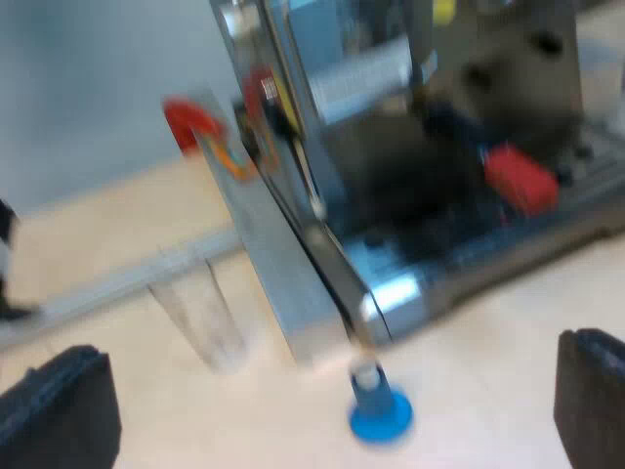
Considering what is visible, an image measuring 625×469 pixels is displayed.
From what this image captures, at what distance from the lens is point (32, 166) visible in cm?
103.1

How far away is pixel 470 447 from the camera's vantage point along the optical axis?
0.433 metres

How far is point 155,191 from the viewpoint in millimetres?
805

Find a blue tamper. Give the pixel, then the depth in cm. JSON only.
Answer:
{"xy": [379, 408], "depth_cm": 43.1}

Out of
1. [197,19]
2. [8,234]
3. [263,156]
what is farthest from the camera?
[197,19]

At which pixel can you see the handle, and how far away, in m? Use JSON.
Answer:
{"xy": [493, 164], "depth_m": 0.374}

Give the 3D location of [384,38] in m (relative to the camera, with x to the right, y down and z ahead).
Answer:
(0.040, -0.132, 0.372)

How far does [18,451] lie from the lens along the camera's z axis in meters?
0.085

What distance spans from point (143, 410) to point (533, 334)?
1.130 feet

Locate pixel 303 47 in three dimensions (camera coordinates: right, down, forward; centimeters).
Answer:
(-1.0, -12.1, 35.7)

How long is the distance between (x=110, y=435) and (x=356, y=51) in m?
0.306

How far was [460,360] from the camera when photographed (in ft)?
1.608

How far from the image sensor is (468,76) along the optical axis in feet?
1.809

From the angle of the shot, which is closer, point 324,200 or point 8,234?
point 324,200

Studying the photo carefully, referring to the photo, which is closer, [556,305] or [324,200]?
[556,305]

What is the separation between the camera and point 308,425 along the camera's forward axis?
0.478 m

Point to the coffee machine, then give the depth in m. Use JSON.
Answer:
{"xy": [293, 283], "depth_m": 0.534}

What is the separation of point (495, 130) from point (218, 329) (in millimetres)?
336

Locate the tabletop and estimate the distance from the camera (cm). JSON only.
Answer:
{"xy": [488, 381], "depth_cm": 46.9}

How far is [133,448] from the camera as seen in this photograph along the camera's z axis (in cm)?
50.3

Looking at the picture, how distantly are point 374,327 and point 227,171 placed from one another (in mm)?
307
